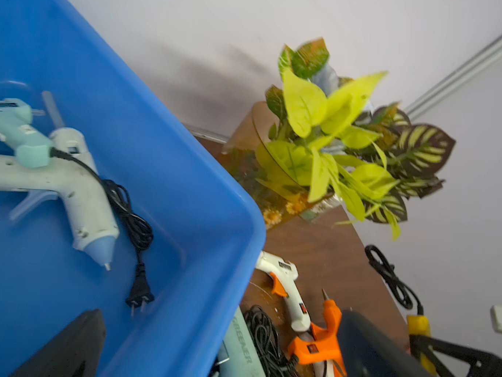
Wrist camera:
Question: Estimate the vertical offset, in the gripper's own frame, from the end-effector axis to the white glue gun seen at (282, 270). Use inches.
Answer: Move 8.8 inches down.

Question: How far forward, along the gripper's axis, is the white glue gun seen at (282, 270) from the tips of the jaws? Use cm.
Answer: It's 23.2 centimeters.

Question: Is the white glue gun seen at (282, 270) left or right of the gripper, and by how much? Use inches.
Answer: My estimate is 4.3 inches to the right.

